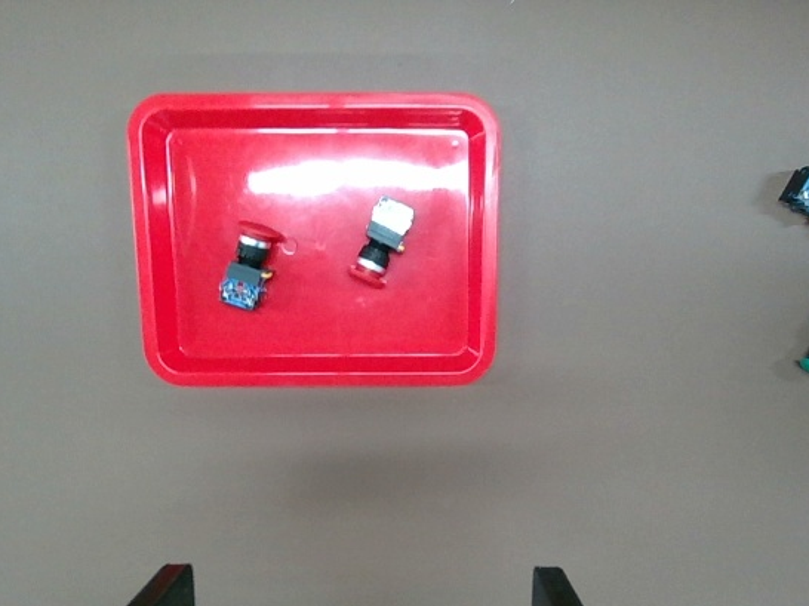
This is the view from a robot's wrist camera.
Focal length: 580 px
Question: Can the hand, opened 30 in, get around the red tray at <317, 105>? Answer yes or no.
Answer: yes

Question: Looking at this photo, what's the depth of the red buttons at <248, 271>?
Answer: 0.524 m.

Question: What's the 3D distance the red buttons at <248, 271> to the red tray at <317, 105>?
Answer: Looks like 0.159 m.

